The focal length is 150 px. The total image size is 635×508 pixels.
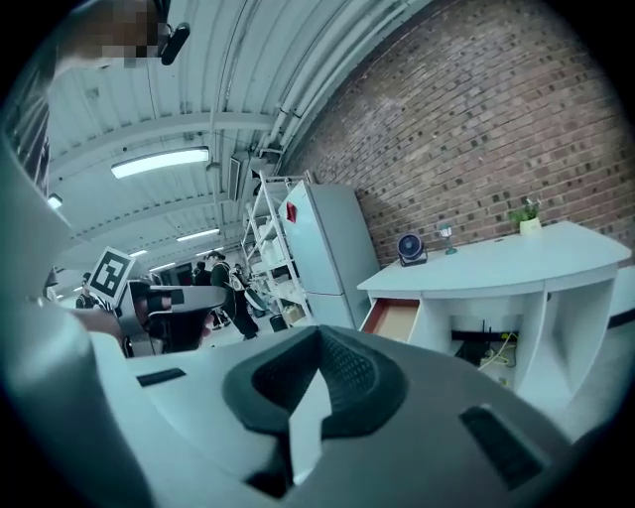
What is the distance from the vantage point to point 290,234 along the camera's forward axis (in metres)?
1.322

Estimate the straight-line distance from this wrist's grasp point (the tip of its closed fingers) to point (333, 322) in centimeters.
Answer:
117.3

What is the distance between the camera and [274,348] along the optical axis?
0.066m

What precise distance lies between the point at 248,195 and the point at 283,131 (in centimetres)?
149.4

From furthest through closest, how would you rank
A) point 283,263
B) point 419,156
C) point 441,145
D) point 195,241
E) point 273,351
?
point 195,241
point 283,263
point 419,156
point 441,145
point 273,351

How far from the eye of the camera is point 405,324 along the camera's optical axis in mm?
696

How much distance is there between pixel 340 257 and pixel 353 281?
207 millimetres

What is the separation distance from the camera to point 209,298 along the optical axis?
16.7cm

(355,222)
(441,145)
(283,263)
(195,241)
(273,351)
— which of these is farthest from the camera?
(195,241)

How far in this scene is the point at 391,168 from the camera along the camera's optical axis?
3.331 feet

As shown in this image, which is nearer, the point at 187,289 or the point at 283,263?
the point at 187,289

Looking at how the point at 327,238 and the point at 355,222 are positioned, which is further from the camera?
the point at 355,222

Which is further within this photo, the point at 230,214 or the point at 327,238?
the point at 230,214

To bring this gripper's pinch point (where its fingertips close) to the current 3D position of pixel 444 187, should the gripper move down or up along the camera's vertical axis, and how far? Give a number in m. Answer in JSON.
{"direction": "up", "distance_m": 0.476}

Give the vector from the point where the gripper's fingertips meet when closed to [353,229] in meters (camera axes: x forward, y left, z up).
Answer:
(1.081, -0.301, 0.231)

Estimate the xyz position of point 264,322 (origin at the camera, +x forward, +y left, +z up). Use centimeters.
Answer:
(274.2, 105.7, -142.7)

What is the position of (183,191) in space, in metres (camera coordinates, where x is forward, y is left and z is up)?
(2.196, 2.577, 1.146)

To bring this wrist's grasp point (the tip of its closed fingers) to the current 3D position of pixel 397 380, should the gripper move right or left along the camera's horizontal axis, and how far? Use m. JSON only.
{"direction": "right", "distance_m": 0.037}

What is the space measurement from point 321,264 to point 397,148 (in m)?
1.048

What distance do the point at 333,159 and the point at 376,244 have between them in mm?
993

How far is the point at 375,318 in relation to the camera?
32.28 inches

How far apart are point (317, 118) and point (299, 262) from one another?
166.8cm

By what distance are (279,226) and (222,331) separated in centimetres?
292.9

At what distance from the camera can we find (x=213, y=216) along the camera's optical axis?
367.7cm

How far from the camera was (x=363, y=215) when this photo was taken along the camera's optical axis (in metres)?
1.364

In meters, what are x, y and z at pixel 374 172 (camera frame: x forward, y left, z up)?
(1.140, -0.484, 0.674)

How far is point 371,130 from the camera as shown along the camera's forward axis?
3.334ft
